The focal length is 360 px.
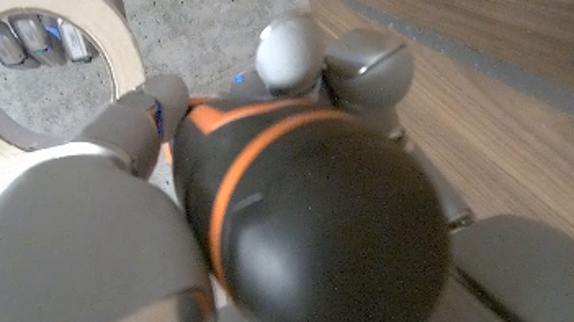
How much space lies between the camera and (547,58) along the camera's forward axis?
285 millimetres

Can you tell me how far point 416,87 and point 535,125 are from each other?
0.18 metres

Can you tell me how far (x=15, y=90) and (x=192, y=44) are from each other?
39.6cm

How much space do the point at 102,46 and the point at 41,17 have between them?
0.125 feet

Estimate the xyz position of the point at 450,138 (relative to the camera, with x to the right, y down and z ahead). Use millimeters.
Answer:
(179, -22, 452)

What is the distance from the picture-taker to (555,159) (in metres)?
0.31

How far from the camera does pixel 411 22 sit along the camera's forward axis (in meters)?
0.44

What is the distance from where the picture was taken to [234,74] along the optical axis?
855mm

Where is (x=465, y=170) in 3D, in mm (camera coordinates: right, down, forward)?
(195, 12, 450)

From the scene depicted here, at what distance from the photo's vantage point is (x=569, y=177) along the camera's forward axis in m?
0.30

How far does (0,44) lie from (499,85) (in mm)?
370

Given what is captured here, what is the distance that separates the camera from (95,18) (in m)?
0.20

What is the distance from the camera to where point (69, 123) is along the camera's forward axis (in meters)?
0.78

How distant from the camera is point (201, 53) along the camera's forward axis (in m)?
0.81

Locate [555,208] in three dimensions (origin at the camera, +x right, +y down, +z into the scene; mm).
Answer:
(211, 37, 333)

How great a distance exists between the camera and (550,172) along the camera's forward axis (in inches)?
12.69
